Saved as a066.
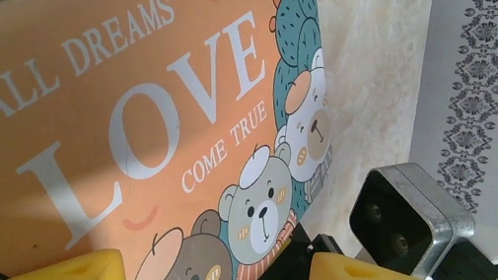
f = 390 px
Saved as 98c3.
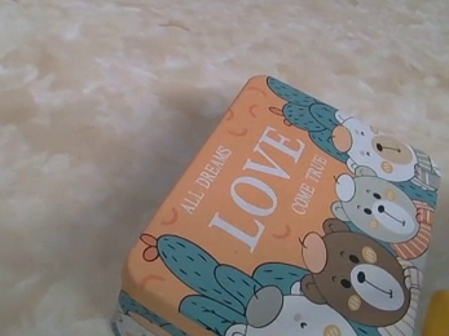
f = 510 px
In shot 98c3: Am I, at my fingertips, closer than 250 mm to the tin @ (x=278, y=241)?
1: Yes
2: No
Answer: 1
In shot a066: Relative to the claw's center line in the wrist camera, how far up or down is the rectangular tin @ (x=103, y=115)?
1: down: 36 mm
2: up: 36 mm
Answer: 2
